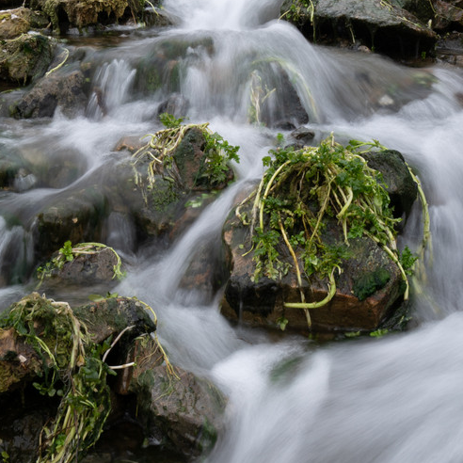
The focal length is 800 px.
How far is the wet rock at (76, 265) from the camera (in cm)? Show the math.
Opposite edges: (38, 270), (121, 262)
True size ≈ 39.2 cm
Size in pixels = √((121 − 38)² + (270 − 262)²) = 83 px
Distance = focal length × true size ÷ size in pixels = 800 × 39.2 ÷ 83 = 377.8 cm
